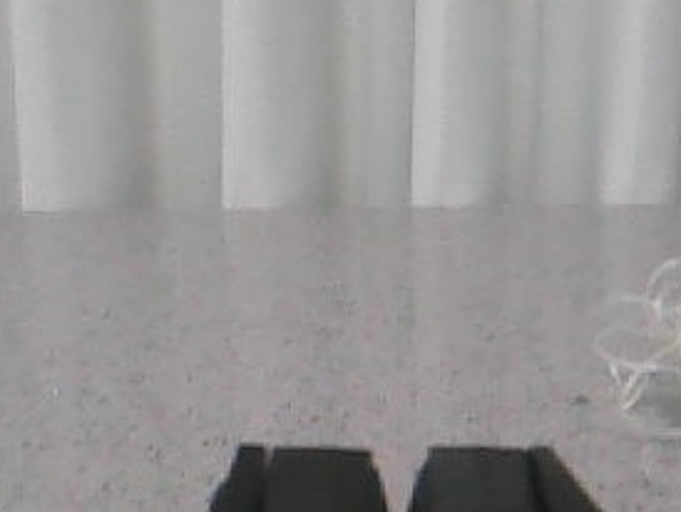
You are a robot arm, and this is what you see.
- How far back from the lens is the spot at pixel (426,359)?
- approximately 534 mm
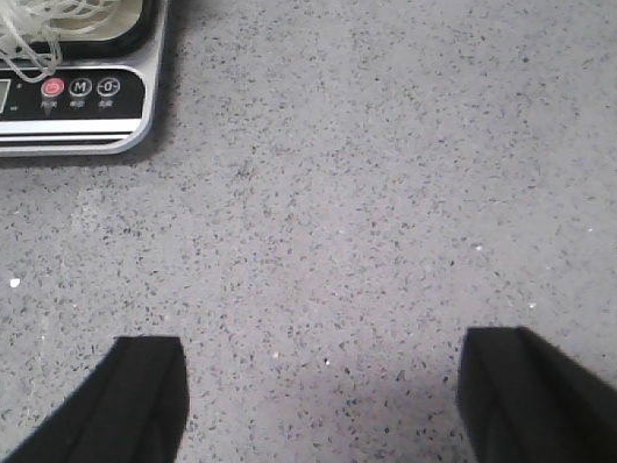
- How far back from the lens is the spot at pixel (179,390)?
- approximately 103 mm
